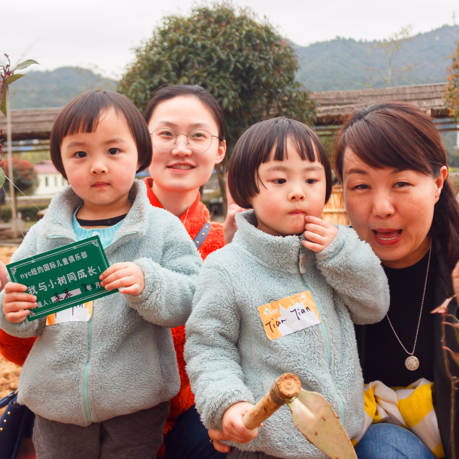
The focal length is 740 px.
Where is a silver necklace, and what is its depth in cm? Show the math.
Pixel: (410, 357)
Endpoints: (406, 367), (431, 245)
Size in pixels = sqrt((431 - 406)^2 + (367 - 245)^2) = 125 px
True size ≈ 21.1 cm
Depth = focal length * true size / size in pixels = 740 * 21.1 / 125 = 124.9 cm
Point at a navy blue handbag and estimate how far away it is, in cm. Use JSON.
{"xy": [6, 438], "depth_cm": 135.7}
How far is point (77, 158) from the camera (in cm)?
124.7
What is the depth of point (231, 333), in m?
1.136
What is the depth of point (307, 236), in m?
1.124
